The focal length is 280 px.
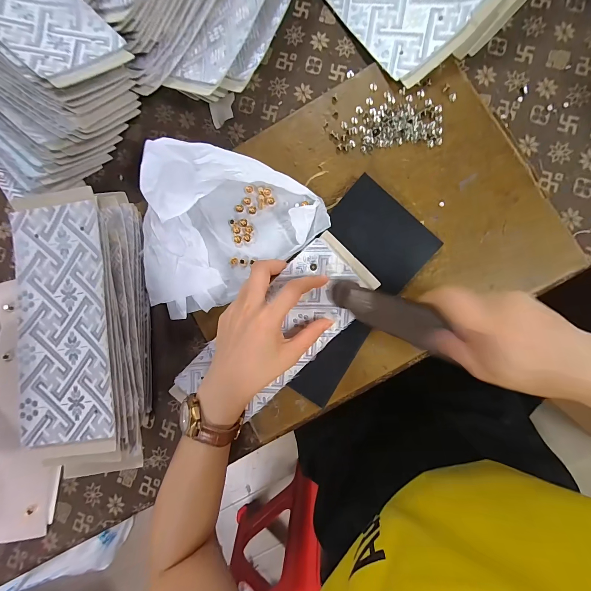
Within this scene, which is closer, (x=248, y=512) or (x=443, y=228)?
(x=443, y=228)

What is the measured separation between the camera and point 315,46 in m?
0.35

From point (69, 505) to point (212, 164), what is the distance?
0.44m

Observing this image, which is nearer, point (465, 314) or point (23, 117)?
point (465, 314)

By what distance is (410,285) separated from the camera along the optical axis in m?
0.32

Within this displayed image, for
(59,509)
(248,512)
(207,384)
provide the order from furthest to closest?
1. (248,512)
2. (59,509)
3. (207,384)

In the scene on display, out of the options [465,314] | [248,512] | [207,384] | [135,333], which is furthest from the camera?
[248,512]

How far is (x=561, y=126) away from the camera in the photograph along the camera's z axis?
0.32m

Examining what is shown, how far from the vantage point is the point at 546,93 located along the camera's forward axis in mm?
317

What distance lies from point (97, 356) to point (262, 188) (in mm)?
242

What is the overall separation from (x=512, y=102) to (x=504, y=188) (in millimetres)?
104

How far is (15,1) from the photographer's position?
28.7 cm

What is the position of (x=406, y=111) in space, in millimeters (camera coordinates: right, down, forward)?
(126, -209, 322)

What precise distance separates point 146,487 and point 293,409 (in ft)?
0.65

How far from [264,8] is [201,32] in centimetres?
7.8

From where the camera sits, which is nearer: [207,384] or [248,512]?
[207,384]

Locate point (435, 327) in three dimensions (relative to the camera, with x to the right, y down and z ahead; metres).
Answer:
(0.111, 0.025, 0.225)

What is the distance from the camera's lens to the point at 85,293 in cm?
27.0

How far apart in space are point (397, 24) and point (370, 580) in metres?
0.55

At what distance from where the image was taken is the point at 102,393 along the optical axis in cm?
25.9

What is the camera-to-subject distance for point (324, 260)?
11.99 inches

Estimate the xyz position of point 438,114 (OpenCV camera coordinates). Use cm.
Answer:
(16.1, -20.4, 32.0)

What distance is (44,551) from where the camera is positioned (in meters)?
0.33
